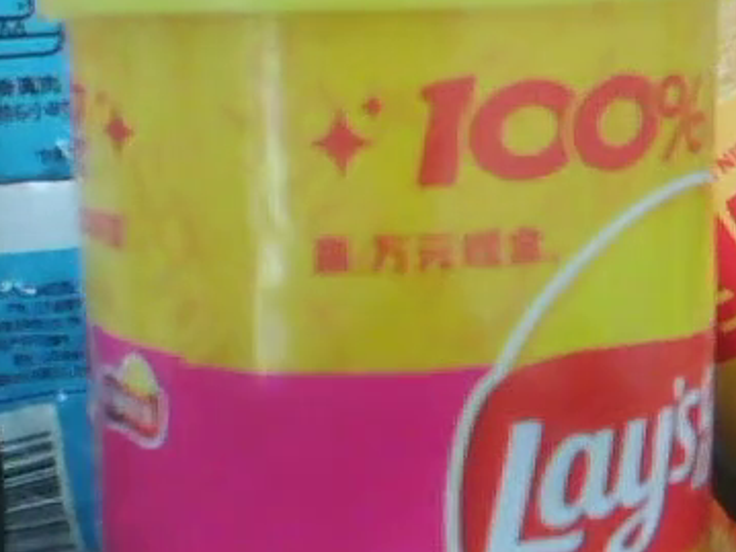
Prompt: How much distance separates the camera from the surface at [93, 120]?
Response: around 8.9 centimetres

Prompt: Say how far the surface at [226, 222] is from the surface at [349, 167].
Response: around 1.1 centimetres

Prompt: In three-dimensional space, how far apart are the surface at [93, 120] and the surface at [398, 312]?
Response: around 3.2 centimetres

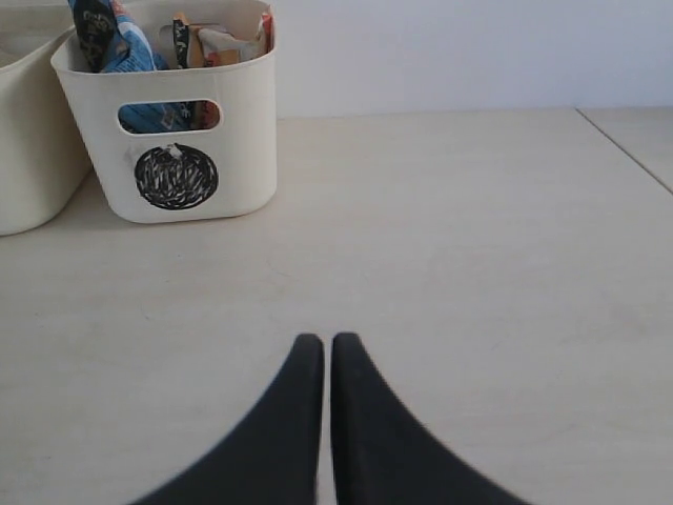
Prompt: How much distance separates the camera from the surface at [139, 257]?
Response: around 43.5 centimetres

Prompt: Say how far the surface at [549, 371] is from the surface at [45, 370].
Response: around 32.3 centimetres

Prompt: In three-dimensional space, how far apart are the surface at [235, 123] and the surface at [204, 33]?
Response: around 16.8 centimetres

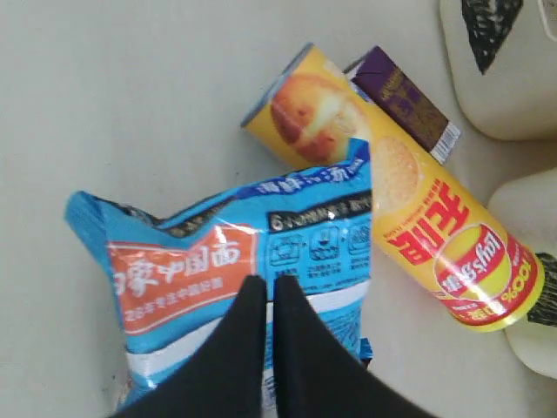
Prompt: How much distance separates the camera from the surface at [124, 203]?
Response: around 25.2 centimetres

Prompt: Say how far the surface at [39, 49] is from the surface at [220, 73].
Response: around 10.6 centimetres

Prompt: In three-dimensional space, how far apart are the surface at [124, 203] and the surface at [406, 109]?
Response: around 18.7 centimetres

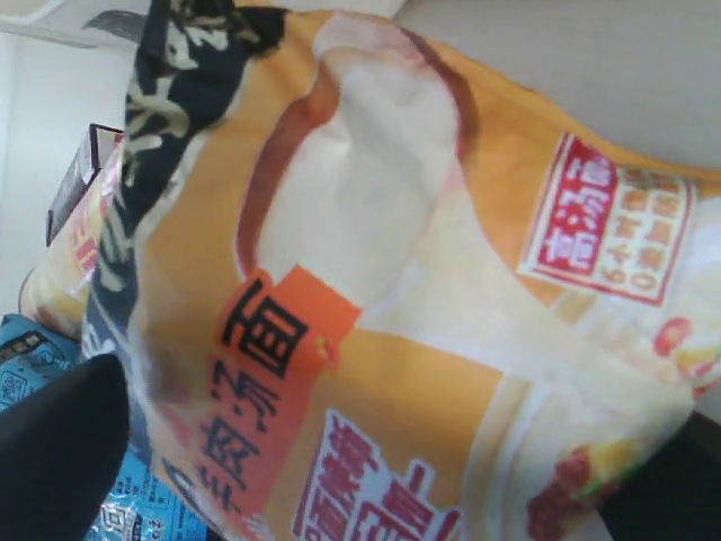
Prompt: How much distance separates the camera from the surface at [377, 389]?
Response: around 8.0 centimetres

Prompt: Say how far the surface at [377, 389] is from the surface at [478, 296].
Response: around 2.0 centimetres

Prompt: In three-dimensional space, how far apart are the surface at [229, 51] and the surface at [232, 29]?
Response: around 0.4 centimetres

